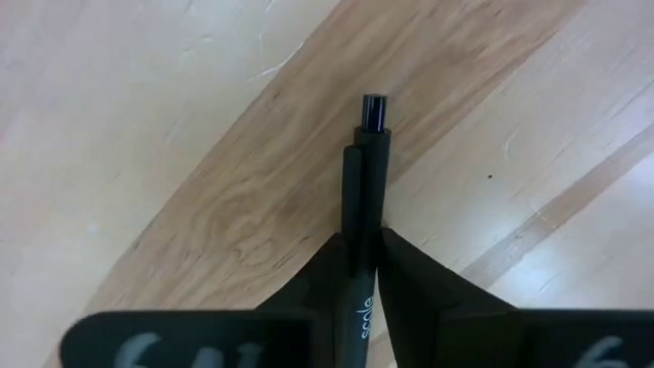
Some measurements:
The gripper is lined up with the barrel at (360, 240) once it moves 0.1 cm left and 0.7 cm up.
